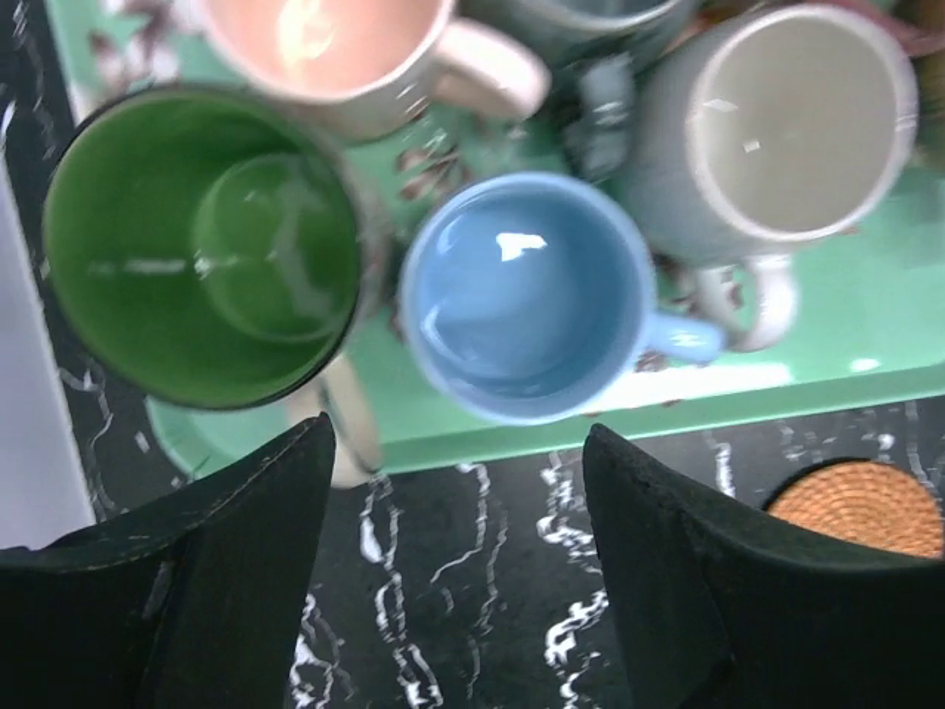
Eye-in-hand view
<question>Horizontal direction for moving the tray located at x=864, y=346 to the green mug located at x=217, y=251? (left/right)</question>
<answer>left</answer>
<question>Along the camera's axes, how far is it from the tan cup located at x=362, y=65 to the green mug located at x=217, y=251 in each of left/right, up/down and forward/back? Round it.</question>
<answer>7 centimetres left, 8 centimetres down and 1 centimetre forward</answer>
<question>Is the light blue cup located at x=529, y=310 too wide for a 20 centimetres grip?</question>
<answer>nope</answer>
